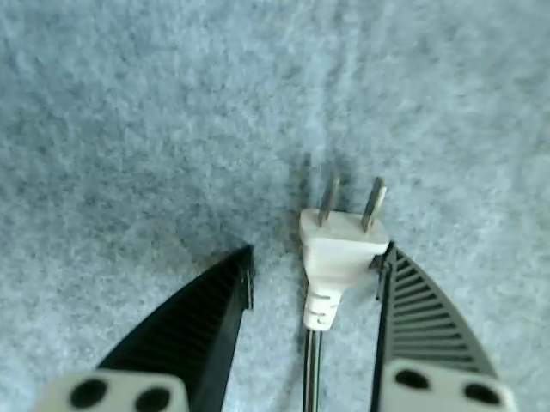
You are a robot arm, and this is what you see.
Measured from the camera, the point at 238,85 is 0.090 m away.
The distance from the point at 461,74 to the point at 320,176 is 0.040 m.
Of the point at 461,74 and the point at 485,294, nearest the camera position is the point at 461,74.
The camera's distance to the point at 320,176 comes out to 0.100 m.
The camera is separated from the point at 31,188 by 0.099 m.
The camera is separated from the point at 249,272 by 0.109 m.
